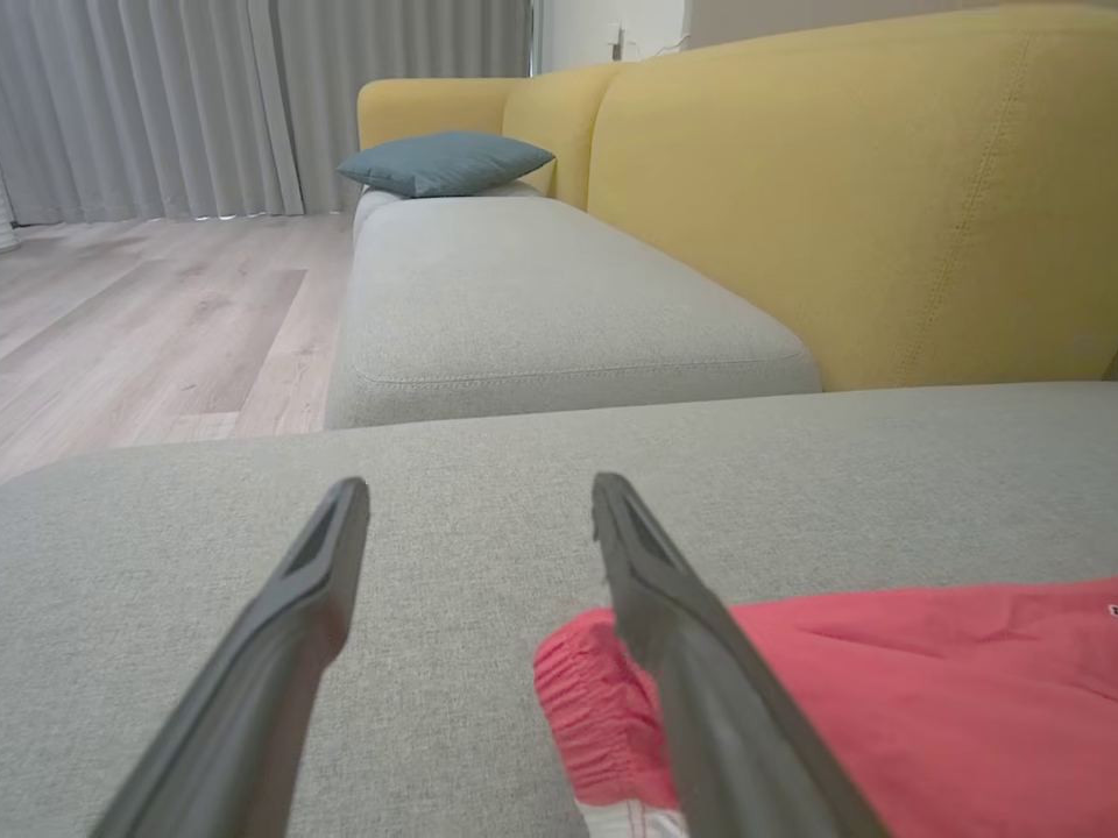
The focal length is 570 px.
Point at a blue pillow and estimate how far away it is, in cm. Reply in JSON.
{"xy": [448, 164], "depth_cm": 153.8}
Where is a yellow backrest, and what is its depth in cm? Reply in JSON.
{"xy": [920, 176], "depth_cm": 54.6}
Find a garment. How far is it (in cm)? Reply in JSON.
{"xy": [1013, 702], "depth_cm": 16.8}
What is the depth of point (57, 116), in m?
2.993
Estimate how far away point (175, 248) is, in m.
2.650
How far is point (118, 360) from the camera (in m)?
1.483
